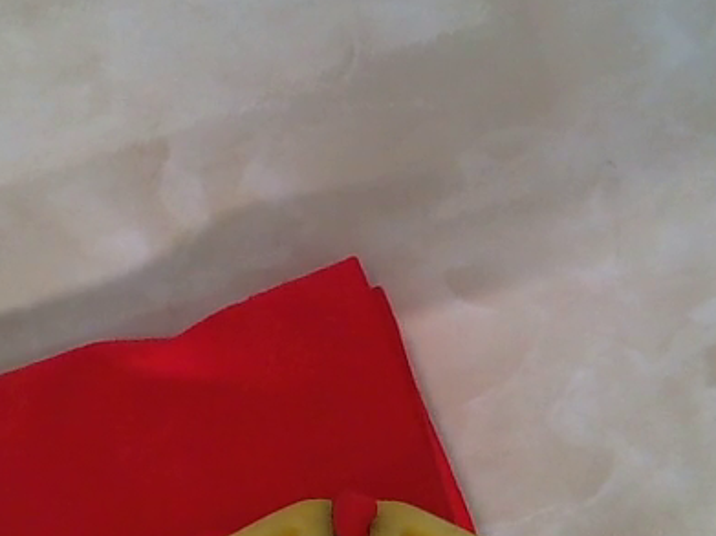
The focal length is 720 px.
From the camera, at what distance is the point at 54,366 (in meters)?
0.141

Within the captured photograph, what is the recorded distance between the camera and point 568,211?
138 millimetres

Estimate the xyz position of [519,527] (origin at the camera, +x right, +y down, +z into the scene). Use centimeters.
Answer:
(3.3, 5.3, 14.8)

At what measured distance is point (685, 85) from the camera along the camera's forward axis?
0.135 m

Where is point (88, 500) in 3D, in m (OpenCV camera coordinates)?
(-0.054, 0.046, 0.142)

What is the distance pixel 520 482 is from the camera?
0.146 metres

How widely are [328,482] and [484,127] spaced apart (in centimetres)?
7.5

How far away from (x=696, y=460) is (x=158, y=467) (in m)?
0.108

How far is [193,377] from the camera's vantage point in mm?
141

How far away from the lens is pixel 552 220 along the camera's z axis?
0.139 metres

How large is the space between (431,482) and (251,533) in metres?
0.067

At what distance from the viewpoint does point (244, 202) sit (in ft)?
0.454

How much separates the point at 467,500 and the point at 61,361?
0.086 metres

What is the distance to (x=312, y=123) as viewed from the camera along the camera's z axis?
0.136 metres

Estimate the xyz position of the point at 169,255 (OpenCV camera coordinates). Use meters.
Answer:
(-0.037, -0.002, 0.140)

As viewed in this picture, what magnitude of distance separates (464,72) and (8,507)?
0.124 m

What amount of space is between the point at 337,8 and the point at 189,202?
4.6 centimetres

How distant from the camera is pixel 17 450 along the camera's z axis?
14.2 cm
